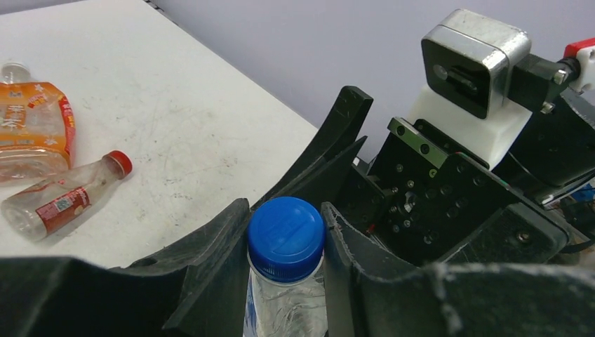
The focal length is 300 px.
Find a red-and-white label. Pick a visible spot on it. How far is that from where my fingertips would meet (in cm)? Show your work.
Where the fingertips would meet: pixel (285, 206), depth ≈ 14.9 cm
Red-and-white label: pixel (56, 213), depth ≈ 34.9 cm
Forward = object depth − fingertip depth = 34.9 − 14.9 = 20.0 cm
Right of the fingertips ≈ -27.3 cm
Down from the fingertips ≈ 3.1 cm
Distance = √(forward² + right² + down²) = √(20.0² + (-27.3)² + 3.1²) = 34.0 cm
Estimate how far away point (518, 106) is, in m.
0.150
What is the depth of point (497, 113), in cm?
15.2
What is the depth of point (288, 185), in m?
0.192
